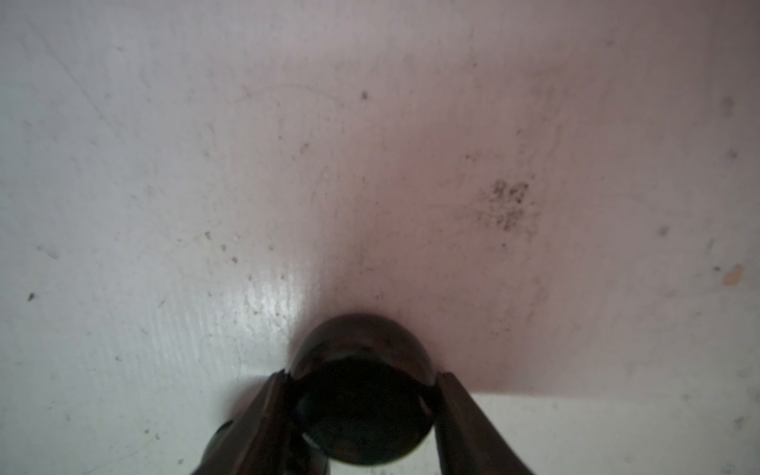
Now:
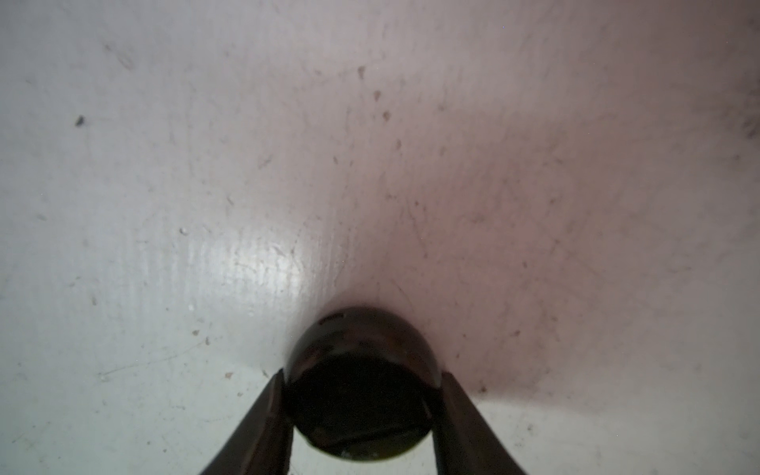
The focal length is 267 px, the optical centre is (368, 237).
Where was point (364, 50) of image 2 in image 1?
[204, 221]
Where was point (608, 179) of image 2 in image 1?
[413, 273]
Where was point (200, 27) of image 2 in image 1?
[94, 226]
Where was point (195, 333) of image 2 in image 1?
[146, 431]
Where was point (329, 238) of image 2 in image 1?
[222, 348]
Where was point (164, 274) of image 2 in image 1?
[112, 390]
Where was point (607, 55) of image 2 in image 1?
[373, 194]
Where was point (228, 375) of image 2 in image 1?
[180, 461]
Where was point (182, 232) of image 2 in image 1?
[117, 359]
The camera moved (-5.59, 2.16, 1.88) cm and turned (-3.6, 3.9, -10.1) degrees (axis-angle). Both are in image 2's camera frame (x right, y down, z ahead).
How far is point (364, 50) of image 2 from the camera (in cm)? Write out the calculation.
Same point in image 1: (204, 221)
Lens distortion: small, but non-square pixels can throw off triangulation
Depth: about 6.3 cm
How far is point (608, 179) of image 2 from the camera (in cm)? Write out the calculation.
Same point in image 1: (413, 273)
Lens distortion: small
Without the rotation = (413, 273) rotated by (3.6, -3.9, 10.1) degrees = (389, 262)
Parallax in x = 389 - 608 = -219 px
Pixels from centre = 389 - 368 = 21 px
Depth = (focal length * move right - pixels from centre * move ahead) / parallax = (267 * (-5.59) - 21 * 1.88) / (-219) = (-1492.53 - 39.48) / (-219) = -1532.01 / (-219) = 7.0 cm
